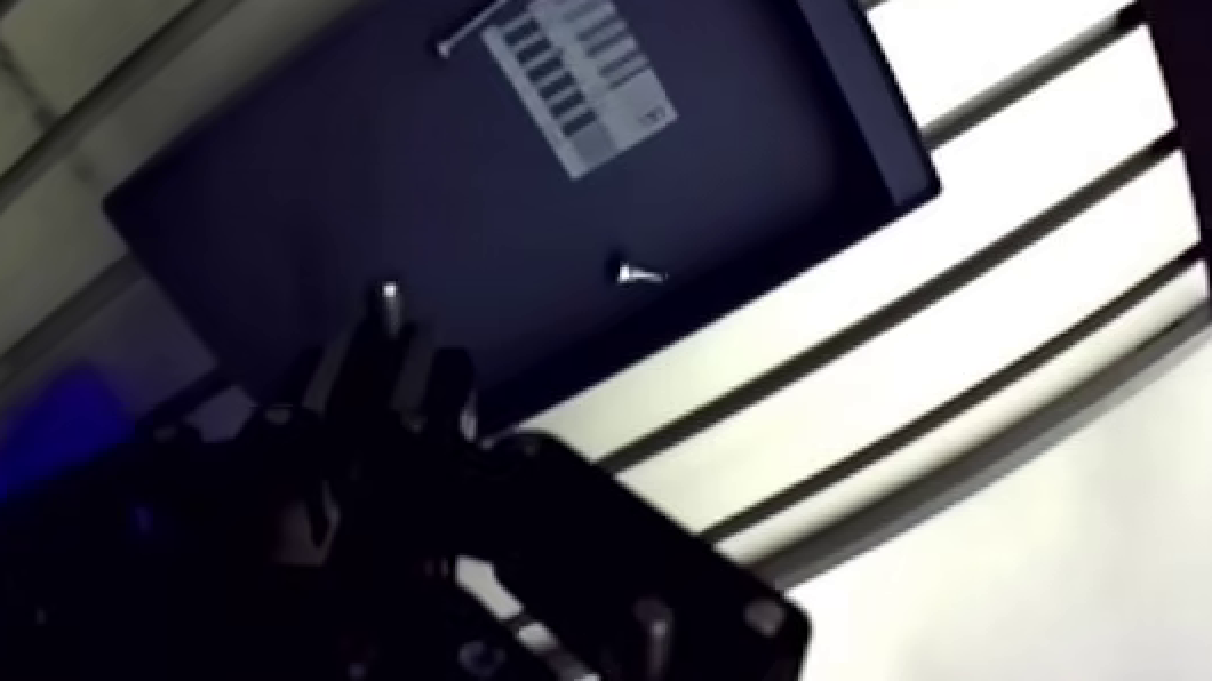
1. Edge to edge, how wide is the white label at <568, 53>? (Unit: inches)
It's about 1.4 in across.
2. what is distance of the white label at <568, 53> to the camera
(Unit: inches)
9.4 in.
